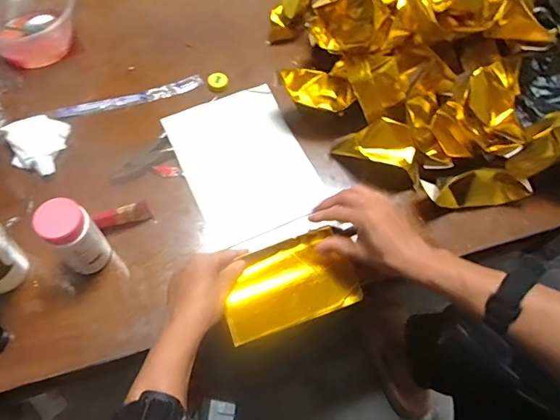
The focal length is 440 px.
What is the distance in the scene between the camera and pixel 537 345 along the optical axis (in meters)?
0.403

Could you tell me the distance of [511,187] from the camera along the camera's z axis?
0.589 metres

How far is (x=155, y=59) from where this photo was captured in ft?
2.246

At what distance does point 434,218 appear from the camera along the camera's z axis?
0.587m

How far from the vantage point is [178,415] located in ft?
1.189

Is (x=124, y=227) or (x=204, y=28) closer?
(x=124, y=227)

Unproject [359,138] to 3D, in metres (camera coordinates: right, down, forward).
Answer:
(0.106, -0.095, 0.595)

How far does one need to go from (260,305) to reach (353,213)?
0.146m

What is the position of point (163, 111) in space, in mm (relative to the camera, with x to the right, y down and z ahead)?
(-167, -141, 626)

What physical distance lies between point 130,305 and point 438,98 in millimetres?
475

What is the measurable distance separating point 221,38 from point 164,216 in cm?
32.4

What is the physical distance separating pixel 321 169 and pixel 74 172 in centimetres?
33.4

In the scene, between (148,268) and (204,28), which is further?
(204,28)

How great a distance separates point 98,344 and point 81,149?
10.57 inches

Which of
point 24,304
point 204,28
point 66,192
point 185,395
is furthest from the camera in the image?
point 204,28

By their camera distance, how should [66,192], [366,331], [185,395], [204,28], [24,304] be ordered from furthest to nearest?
1. [366,331]
2. [204,28]
3. [66,192]
4. [24,304]
5. [185,395]

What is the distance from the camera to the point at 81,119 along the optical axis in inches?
24.38

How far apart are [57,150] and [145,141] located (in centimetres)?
12.2

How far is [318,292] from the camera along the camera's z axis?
52.3 centimetres

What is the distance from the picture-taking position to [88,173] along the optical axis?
0.582 metres

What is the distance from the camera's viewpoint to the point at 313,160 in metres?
0.617

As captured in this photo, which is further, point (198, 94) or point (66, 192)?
point (198, 94)

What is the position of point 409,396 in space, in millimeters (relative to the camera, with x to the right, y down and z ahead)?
(251, 362, 873)
